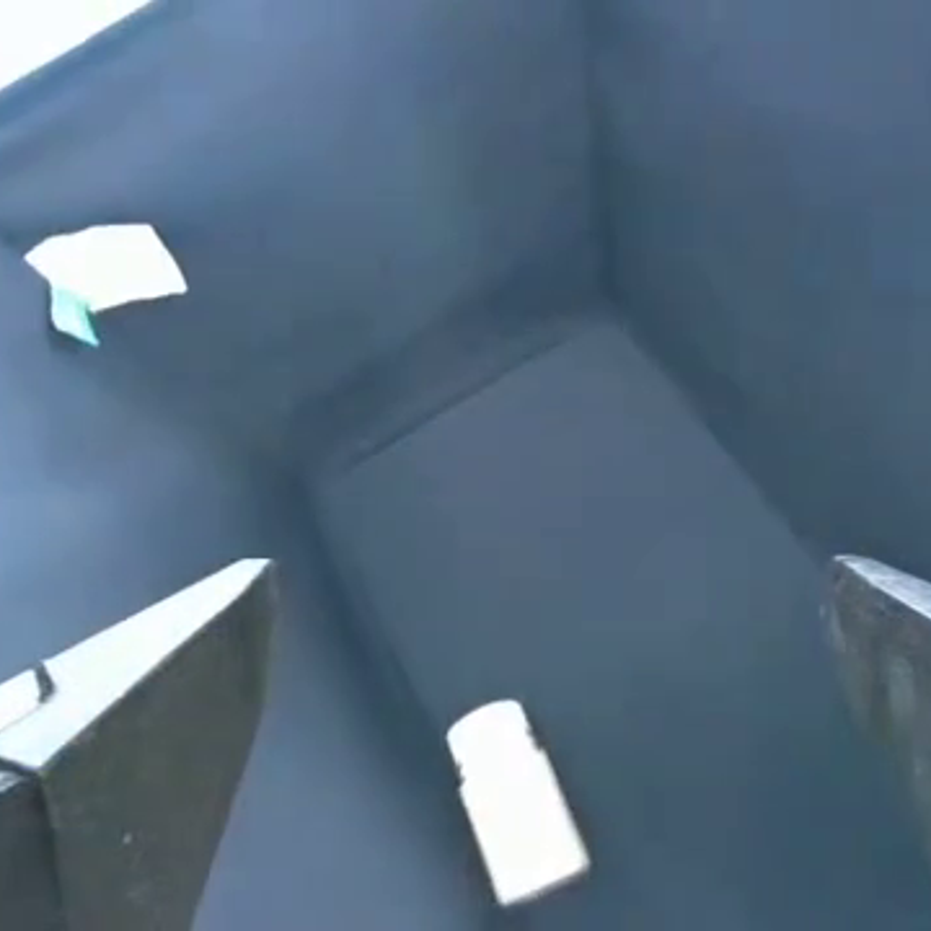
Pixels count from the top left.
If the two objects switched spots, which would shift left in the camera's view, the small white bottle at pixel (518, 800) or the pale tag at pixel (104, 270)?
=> the small white bottle
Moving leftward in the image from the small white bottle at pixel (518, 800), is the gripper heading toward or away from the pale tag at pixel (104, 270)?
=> toward
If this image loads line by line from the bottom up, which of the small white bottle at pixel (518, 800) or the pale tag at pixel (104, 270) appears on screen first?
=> the small white bottle
